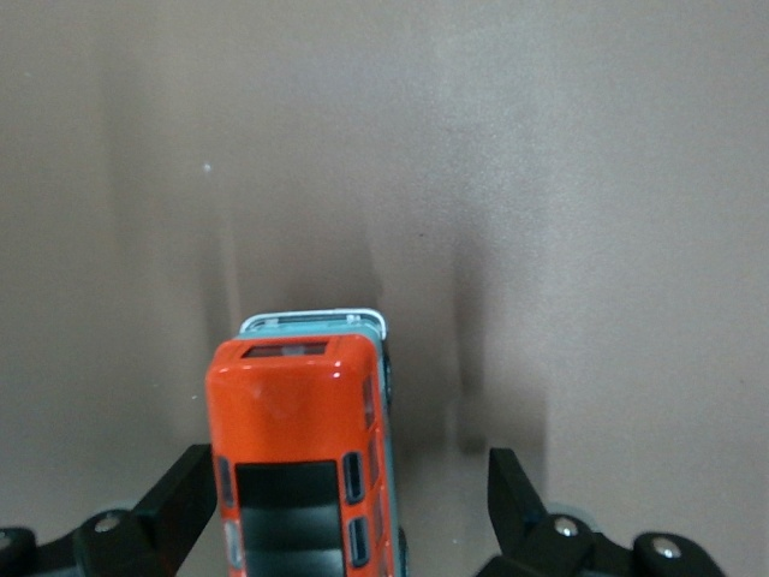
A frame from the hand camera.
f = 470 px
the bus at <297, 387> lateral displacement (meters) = 0.011 to the left
